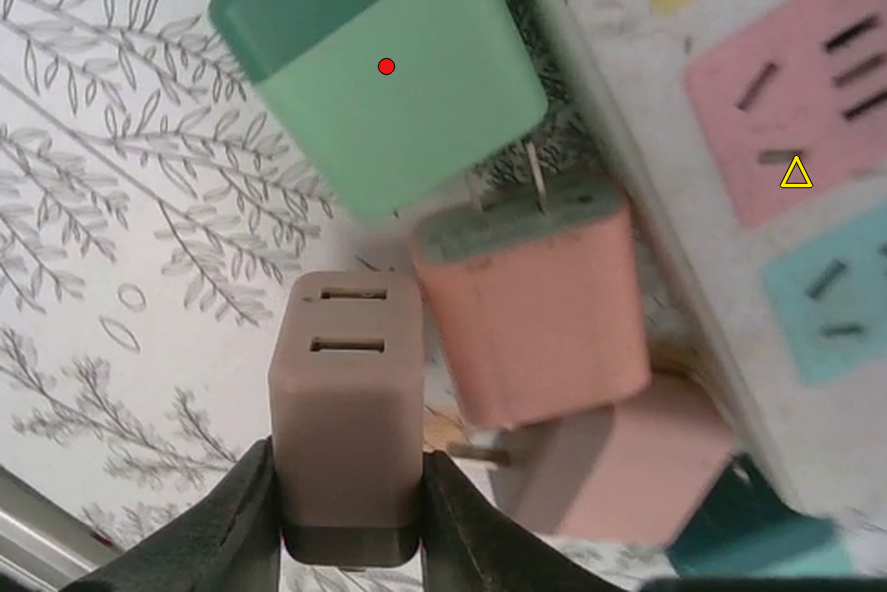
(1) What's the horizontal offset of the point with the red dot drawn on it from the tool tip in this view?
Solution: Right 0.2 inches.
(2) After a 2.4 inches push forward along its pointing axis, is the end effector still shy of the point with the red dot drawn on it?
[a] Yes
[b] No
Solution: [b]
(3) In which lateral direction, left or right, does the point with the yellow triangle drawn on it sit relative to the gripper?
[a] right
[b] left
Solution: [a]
